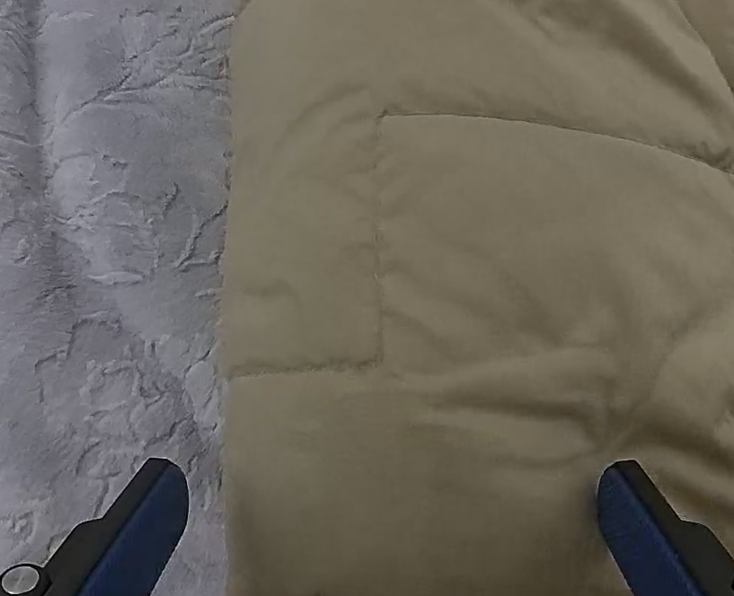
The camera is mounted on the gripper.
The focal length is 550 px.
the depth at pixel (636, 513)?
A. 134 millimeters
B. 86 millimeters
B. 86 millimeters
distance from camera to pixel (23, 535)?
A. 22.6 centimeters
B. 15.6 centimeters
B. 15.6 centimeters
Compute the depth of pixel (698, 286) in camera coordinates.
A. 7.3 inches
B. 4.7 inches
B. 4.7 inches
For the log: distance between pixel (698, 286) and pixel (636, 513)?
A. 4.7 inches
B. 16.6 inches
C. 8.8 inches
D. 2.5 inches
D. 2.5 inches
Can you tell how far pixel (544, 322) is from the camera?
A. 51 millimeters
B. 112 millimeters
B. 112 millimeters
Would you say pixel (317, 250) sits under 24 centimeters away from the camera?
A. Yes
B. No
A. Yes
